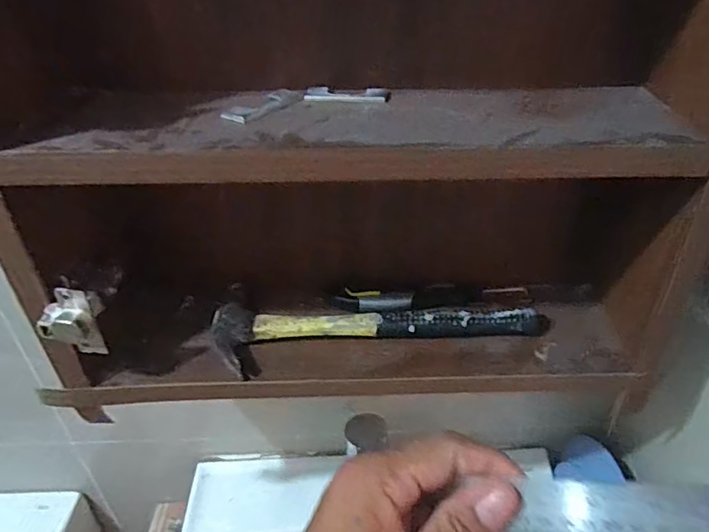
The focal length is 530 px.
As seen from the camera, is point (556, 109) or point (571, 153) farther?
point (556, 109)

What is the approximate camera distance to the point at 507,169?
13.34 inches

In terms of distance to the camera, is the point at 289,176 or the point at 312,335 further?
the point at 312,335

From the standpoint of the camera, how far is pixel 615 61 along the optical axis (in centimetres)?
39.1

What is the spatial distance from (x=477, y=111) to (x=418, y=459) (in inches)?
9.67

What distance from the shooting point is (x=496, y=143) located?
340 mm

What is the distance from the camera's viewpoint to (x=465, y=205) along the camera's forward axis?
0.52 m

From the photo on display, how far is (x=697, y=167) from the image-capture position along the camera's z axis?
326 mm

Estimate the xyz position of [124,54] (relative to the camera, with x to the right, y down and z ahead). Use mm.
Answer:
(-172, -161, 416)

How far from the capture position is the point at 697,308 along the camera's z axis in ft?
1.54

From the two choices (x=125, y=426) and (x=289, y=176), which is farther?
(x=125, y=426)

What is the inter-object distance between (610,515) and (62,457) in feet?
2.53

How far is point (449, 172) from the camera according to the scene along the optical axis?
0.34m

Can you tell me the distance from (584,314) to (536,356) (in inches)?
3.23

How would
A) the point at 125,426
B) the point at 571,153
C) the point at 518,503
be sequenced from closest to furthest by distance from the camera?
the point at 518,503 < the point at 571,153 < the point at 125,426

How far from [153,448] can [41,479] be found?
0.522 ft

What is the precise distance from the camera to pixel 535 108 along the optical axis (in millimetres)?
382

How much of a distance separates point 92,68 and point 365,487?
35.5cm

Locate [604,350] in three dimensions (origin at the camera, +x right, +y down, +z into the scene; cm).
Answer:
(22.5, 7.5, 46.3)

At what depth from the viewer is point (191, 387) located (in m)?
0.46

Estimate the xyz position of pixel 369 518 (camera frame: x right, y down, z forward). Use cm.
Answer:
(0.7, 11.0, 23.6)

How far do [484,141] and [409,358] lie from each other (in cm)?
21.8

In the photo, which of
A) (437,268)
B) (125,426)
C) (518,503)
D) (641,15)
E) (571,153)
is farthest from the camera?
(125,426)
